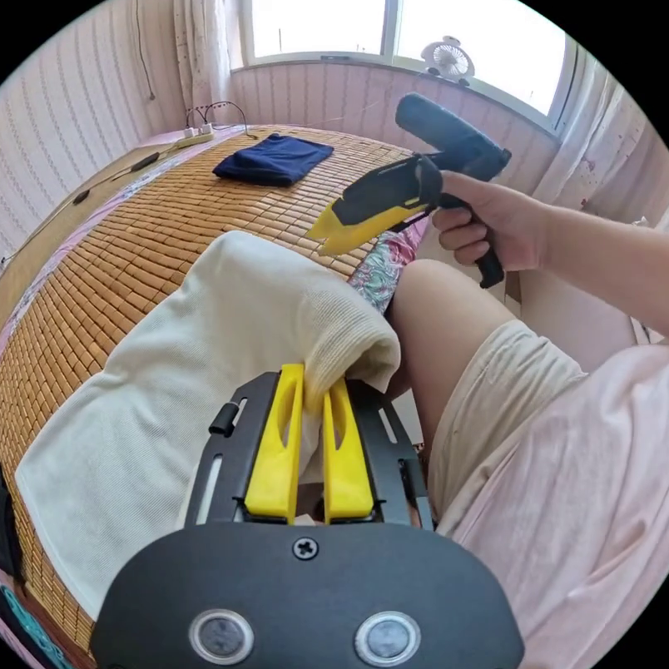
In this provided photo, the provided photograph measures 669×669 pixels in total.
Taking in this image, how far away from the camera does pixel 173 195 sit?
0.57 meters

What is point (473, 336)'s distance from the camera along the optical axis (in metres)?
0.29

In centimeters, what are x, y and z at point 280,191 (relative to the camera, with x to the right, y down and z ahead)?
(-13.6, -38.9, 56.3)

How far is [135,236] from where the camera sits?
0.47 meters

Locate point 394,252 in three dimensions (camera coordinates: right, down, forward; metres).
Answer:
(0.132, -0.180, 0.491)

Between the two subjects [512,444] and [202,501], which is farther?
[512,444]

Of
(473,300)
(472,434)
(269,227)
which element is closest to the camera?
(472,434)

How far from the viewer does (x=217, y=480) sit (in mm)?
56

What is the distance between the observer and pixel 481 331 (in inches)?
11.22

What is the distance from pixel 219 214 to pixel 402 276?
1.529 ft

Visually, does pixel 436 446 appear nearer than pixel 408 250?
Yes

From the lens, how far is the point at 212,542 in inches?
1.41

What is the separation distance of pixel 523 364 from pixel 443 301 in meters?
0.16

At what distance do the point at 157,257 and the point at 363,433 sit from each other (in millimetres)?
589

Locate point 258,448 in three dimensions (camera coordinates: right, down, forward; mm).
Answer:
(-25, 38, 70)

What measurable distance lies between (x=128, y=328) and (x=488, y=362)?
0.59 m

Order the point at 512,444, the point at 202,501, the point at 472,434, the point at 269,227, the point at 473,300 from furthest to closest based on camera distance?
the point at 269,227, the point at 473,300, the point at 472,434, the point at 512,444, the point at 202,501

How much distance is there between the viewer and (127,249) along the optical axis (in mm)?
450

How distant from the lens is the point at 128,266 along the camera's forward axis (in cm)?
42.1

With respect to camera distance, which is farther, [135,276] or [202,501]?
[135,276]

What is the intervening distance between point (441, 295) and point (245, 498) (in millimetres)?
384

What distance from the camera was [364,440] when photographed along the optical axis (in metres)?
0.08

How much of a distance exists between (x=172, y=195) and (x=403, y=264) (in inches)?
29.01
